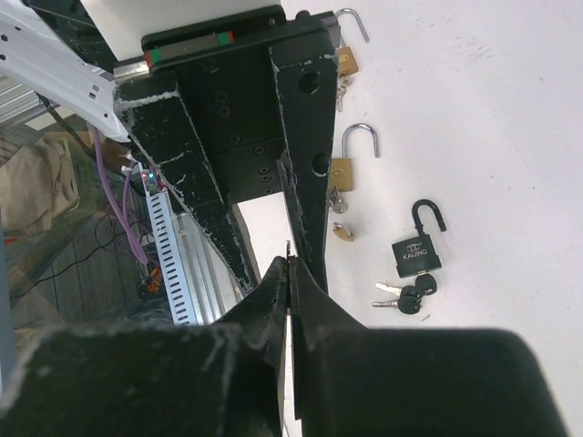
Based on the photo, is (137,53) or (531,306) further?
(531,306)

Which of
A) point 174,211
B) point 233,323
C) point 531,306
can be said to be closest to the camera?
point 233,323

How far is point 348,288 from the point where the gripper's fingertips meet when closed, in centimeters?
38.0

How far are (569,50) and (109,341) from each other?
0.696m

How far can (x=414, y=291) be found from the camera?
0.482 meters

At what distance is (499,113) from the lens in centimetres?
52.0

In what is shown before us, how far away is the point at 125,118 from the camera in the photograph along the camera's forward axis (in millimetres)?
111

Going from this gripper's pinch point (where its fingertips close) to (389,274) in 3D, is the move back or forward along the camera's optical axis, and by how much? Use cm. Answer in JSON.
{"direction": "forward", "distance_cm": 35.5}

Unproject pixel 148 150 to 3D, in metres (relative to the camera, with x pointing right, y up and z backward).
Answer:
(-0.050, 0.024, -0.121)

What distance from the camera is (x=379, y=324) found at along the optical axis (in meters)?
0.492

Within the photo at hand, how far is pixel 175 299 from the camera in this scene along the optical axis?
1.860 ft

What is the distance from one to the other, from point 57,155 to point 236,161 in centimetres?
96.0

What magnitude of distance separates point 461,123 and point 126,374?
58.7 centimetres

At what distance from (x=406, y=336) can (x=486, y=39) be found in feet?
2.170

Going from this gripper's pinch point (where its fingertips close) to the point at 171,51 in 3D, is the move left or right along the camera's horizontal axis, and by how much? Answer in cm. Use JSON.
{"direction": "left", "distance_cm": 3.8}

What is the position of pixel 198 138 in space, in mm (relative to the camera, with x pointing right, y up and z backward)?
(-33, 29, -124)

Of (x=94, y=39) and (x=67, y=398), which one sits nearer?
(x=67, y=398)

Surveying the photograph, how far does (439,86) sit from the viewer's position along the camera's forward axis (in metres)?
0.549

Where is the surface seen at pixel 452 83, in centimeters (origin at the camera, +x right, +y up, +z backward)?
(24.7, 21.4, -54.5)

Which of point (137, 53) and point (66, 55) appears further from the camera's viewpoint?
point (66, 55)

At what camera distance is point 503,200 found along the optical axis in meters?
0.493

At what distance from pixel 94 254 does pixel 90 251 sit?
13.8cm

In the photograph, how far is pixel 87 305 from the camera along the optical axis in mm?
1084

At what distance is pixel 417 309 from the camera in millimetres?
477

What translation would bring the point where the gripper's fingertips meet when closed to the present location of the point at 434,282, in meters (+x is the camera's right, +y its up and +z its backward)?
(0.190, -0.064, -0.318)

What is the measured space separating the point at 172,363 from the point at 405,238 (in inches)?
20.01

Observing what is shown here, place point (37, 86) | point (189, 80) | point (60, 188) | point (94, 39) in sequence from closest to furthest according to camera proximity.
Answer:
point (189, 80) < point (94, 39) < point (37, 86) < point (60, 188)
